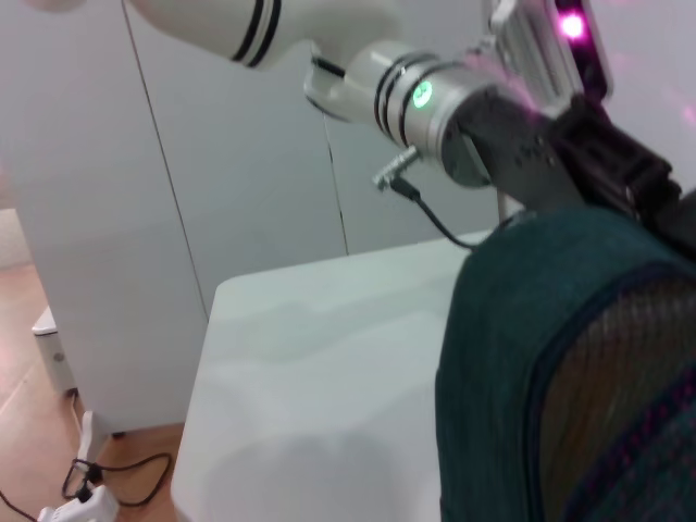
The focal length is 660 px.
Does the gap between the lens and the spot at (413, 442) exceed 0.19 meters?
A) No
B) Yes
B) Yes

Could you estimate how far the spot at (370, 437) is from the camera?
A) 0.45 meters
B) 0.87 meters
A) 0.45 meters

Which is farther from the spot the photo was taken from, the spot at (175, 369) or the spot at (77, 79)?
A) the spot at (77, 79)
B) the spot at (175, 369)
B) the spot at (175, 369)

Kindly provide the distance between the spot at (212, 380) and the spot at (70, 272).
A) 0.84 meters
B) 1.25 meters
B) 1.25 meters

Distance from the spot at (370, 437) to the spot at (413, 442)?
A) 0.08 meters
B) 0.05 meters
C) 0.12 meters
D) 0.03 meters
D) 0.03 meters

